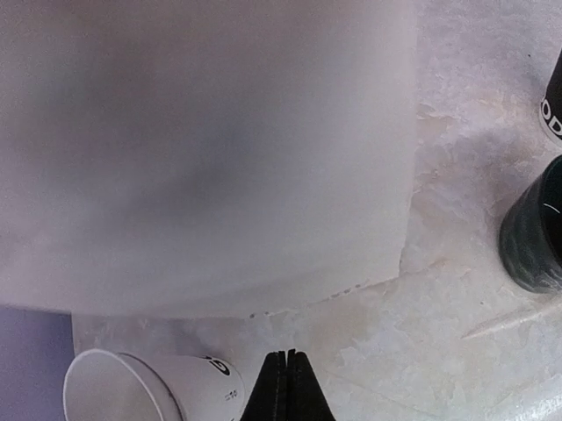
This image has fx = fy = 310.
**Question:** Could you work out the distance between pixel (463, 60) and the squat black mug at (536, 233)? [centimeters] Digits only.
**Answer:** 22.9

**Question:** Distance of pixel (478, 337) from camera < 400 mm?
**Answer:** yes

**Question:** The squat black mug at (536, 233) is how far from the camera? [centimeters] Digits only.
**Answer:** 14.2

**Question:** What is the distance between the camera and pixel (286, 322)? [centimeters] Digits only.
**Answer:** 24.3

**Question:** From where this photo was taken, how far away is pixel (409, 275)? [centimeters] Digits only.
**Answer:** 22.7

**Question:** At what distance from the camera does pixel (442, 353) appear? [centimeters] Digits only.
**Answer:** 20.0

